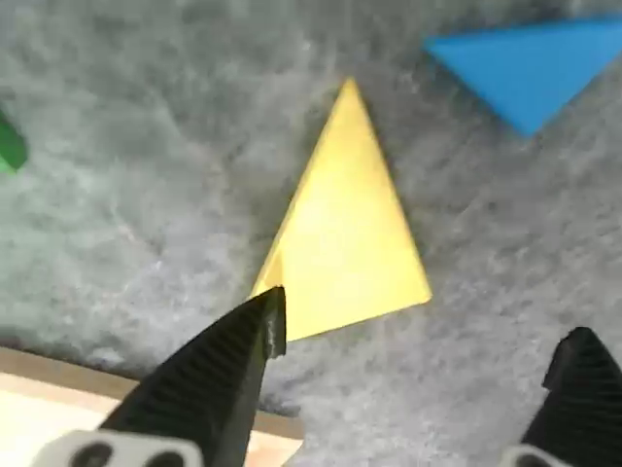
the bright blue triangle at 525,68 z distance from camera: 0.097 m.
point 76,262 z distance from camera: 0.129 m.
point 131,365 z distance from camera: 0.158 m.
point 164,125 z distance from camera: 0.107 m.
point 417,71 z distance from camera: 0.103 m.
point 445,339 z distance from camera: 0.160 m.
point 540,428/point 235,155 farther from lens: Point 235,155.
